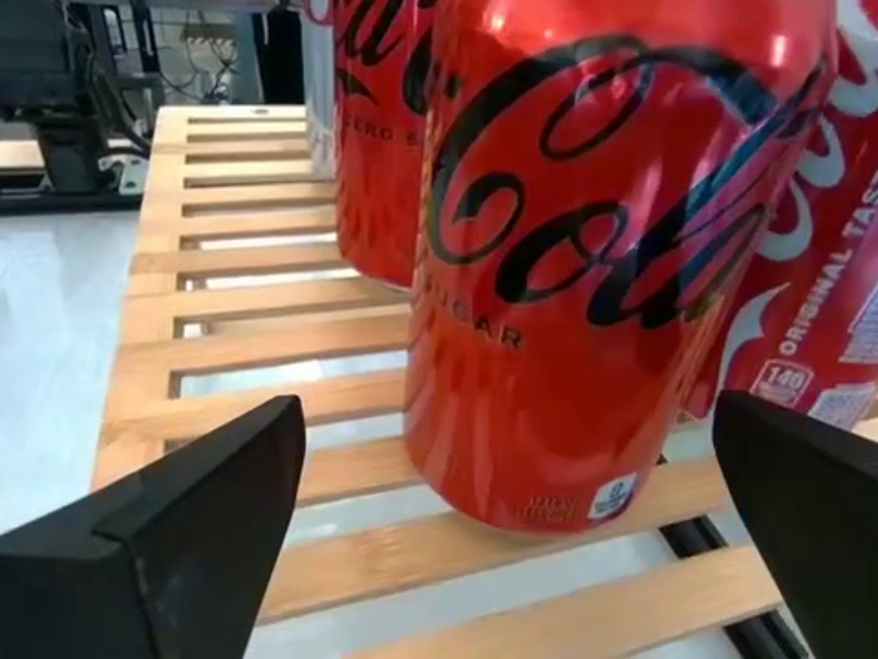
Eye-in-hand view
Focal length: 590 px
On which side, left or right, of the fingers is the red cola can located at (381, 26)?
Left
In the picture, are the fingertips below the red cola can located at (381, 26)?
Yes
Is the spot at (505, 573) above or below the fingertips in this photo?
Below
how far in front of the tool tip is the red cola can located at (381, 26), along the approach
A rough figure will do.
9 centimetres
